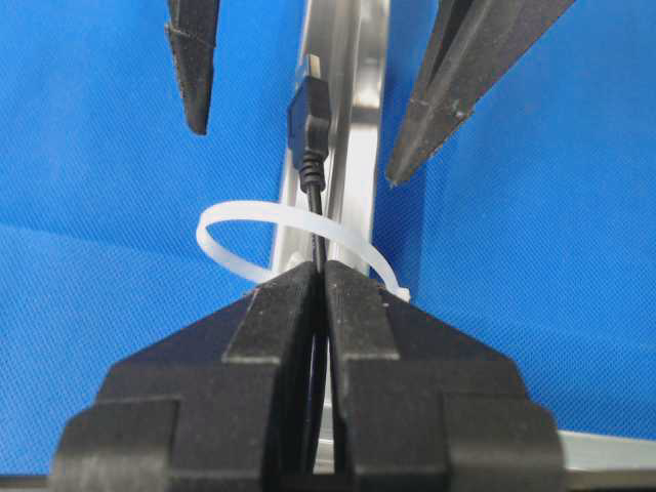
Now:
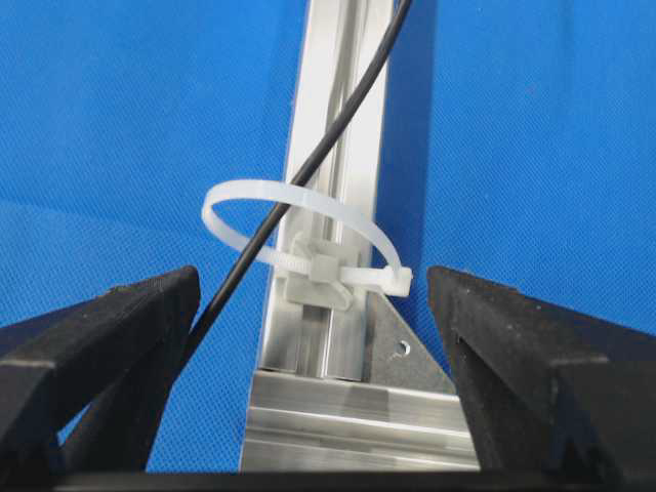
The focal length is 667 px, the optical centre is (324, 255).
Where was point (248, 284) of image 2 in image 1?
hidden
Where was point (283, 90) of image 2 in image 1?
[279, 112]
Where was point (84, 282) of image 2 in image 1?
[78, 306]
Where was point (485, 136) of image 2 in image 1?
[481, 156]
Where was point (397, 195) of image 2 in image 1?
[394, 215]
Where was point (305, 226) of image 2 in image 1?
[301, 245]
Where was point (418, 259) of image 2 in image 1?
[416, 280]
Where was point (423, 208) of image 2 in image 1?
[421, 228]
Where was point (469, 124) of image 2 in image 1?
[466, 144]
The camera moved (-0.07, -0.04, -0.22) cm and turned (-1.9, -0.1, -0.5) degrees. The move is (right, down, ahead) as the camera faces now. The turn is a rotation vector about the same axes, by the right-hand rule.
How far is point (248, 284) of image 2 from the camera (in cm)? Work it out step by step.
Match in image 1: hidden, so can't triangulate
Depth ≈ 22.6 cm
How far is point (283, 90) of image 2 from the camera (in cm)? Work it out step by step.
Match in image 1: (279, 112)
Lens distortion: small
With the camera's turn undone = (279, 112) rotated by (1.9, 0.1, 0.5) degrees = (281, 88)
Disparity in x = 281 − 283 = -2 px, too small to triangulate
Depth ≈ 25.4 cm
